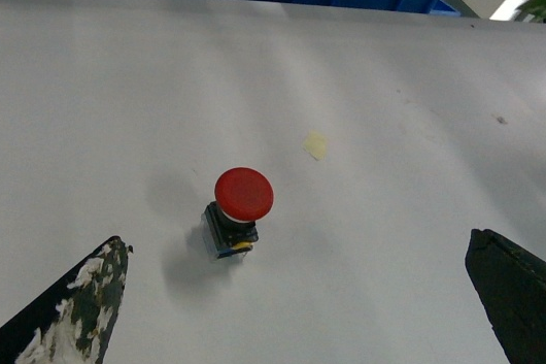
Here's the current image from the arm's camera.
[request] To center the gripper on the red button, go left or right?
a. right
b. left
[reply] b
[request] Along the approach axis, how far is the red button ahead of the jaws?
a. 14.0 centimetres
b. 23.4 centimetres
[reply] a
